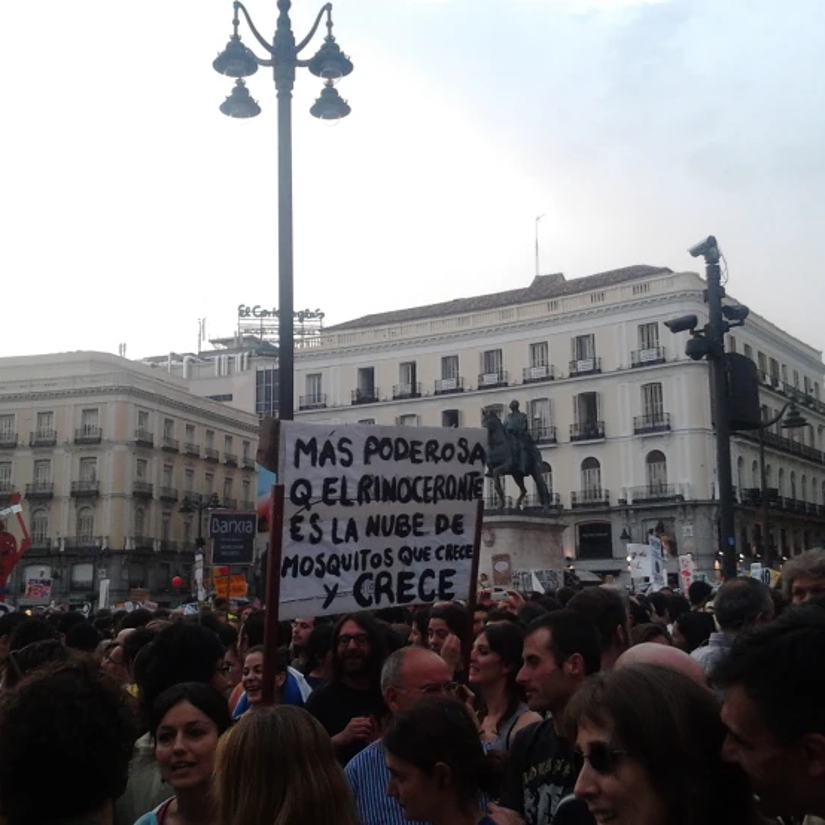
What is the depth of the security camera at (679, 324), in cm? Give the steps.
Edges: (663, 323), (698, 323)
Actual size ~ 36.3 cm
Apparent size = 698 - 663 = 35 px
Focal length ~ 1090 px
Depth = focal length * actual size / apparent size = 1090 * 36.3 / 35 = 1130.5 cm
